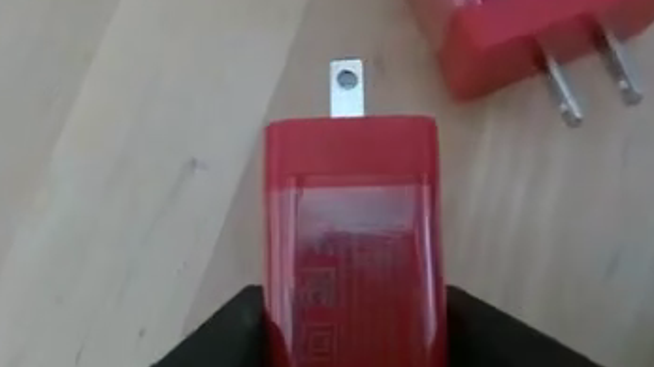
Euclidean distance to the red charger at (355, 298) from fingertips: 2cm.
